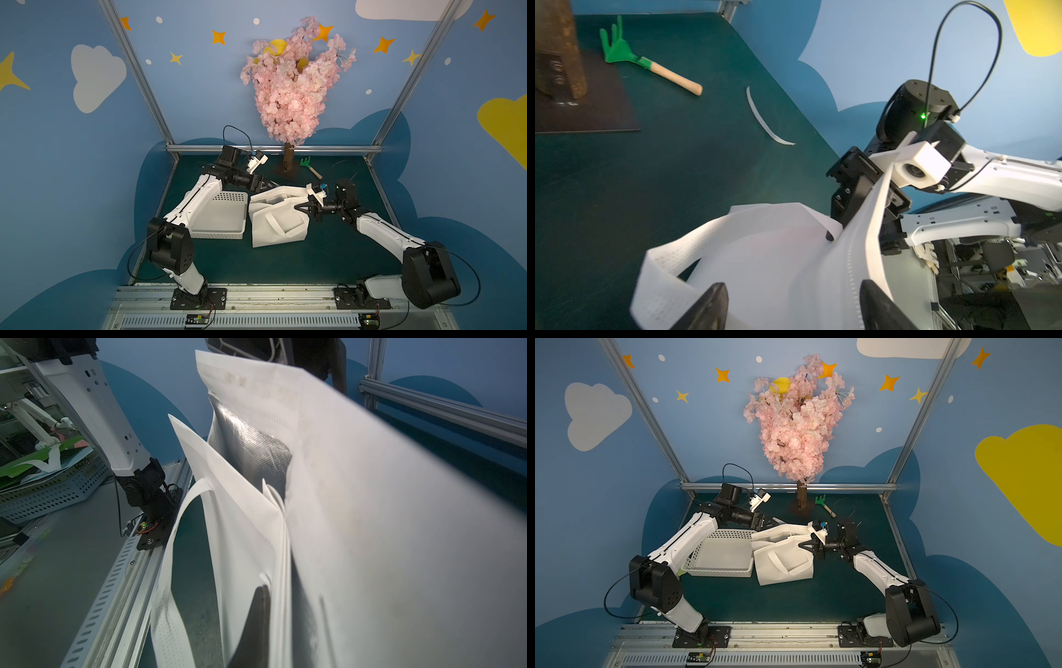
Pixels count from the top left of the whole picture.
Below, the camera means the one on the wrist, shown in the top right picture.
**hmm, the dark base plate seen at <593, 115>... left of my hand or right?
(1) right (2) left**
2

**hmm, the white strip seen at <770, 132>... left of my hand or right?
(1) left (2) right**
1

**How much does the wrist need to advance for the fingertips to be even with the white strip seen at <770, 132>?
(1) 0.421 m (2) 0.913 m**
1

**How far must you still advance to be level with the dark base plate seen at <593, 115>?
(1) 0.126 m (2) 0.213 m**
2

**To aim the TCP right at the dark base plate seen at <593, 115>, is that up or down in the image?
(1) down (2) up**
2

